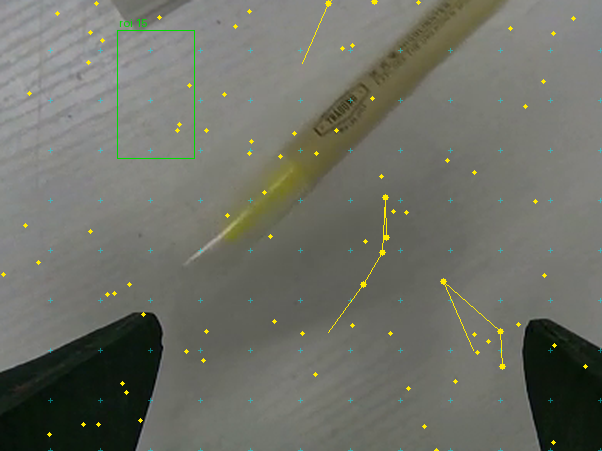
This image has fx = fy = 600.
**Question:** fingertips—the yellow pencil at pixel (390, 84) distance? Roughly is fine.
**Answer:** 0.07 m

